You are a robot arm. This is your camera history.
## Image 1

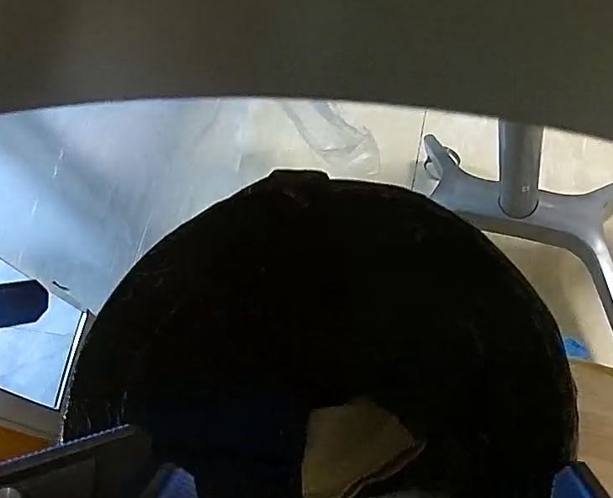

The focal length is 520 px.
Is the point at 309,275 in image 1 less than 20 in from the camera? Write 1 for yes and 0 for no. 1
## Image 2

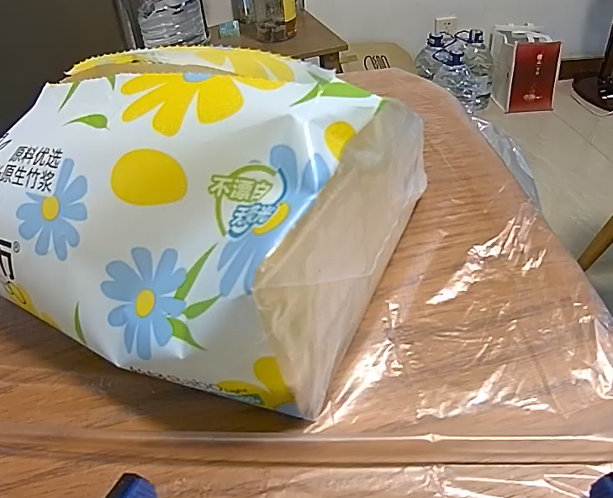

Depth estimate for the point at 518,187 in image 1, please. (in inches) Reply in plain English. 26.5 in or so.
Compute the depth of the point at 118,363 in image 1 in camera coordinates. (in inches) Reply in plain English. About 10.0 in from the camera.
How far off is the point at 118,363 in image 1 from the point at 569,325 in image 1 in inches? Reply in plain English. 29.0 in or so.
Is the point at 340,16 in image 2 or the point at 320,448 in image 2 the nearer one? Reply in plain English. Should be the point at 320,448 in image 2.
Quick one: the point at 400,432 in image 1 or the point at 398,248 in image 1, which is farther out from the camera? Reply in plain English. Farther: the point at 400,432 in image 1
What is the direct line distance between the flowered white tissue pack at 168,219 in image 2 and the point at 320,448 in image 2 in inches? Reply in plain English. 2.5 in
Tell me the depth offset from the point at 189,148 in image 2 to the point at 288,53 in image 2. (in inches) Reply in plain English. It's 44.8 in deeper.
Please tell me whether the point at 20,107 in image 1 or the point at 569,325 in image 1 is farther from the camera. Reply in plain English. That would be the point at 569,325 in image 1.
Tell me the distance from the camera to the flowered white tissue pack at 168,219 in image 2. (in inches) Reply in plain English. About 4.4 in from the camera.
